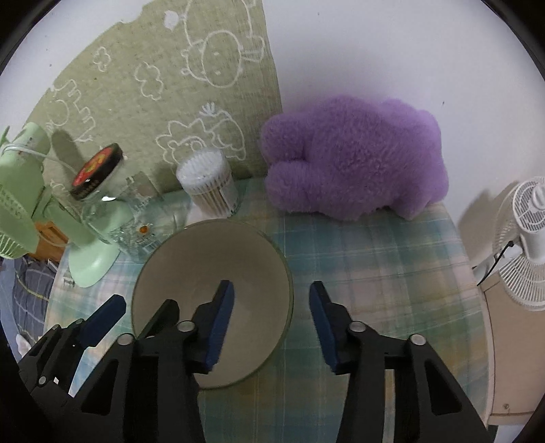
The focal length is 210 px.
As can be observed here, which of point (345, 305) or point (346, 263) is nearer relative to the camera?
point (345, 305)

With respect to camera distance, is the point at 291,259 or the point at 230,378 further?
the point at 291,259

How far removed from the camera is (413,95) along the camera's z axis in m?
0.173

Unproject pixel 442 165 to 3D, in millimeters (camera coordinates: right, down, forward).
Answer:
(194, -77, 170)

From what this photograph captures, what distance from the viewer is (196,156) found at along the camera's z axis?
0.219m

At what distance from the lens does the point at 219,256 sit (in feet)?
0.540

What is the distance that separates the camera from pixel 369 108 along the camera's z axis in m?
0.159

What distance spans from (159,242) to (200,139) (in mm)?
142

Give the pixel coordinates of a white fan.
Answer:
[525,239]

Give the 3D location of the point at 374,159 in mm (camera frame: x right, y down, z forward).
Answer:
(94, -66, 165)

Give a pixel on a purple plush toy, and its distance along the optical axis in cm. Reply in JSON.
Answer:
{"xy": [354, 160], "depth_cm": 17.2}

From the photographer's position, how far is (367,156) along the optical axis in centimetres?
16.6

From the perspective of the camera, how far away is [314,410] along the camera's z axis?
0.125 m

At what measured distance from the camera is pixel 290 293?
0.121 metres

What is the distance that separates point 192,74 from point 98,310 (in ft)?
0.801

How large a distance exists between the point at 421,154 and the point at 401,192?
0.047 metres

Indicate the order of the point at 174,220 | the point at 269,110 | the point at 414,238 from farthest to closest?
the point at 174,220 > the point at 269,110 > the point at 414,238

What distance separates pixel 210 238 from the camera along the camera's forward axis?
0.536 feet

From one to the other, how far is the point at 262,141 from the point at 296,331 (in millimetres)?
193
